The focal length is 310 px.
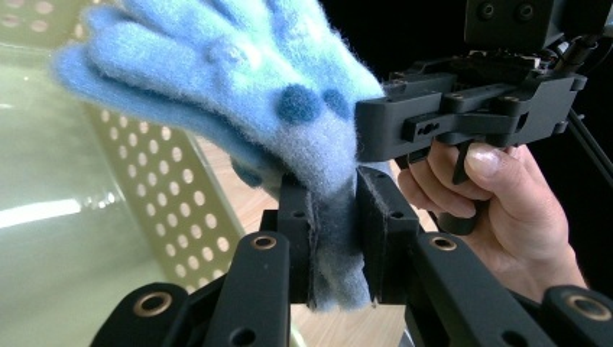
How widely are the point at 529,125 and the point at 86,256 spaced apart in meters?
0.25

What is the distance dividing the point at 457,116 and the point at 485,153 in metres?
0.04

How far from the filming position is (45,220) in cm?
18.2

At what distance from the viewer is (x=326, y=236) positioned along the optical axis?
94mm

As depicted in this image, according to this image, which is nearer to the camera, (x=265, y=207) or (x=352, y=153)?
(x=352, y=153)

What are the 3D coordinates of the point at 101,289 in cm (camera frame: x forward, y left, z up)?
(18.5, 12.1, -7.0)

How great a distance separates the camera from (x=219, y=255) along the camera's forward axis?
0.18 meters

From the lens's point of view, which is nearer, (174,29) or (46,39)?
(174,29)

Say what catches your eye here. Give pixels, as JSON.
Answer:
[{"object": "plush toy", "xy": [239, 80]}]

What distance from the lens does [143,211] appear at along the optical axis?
0.21 m

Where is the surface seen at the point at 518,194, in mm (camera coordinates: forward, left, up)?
(161, -111, -11)

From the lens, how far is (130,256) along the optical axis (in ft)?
0.67

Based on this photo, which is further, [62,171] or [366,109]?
[62,171]

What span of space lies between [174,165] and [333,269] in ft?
0.44

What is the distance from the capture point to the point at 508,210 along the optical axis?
0.17 metres

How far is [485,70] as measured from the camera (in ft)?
0.55

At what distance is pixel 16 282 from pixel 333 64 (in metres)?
0.19

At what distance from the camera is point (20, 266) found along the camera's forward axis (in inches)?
6.50
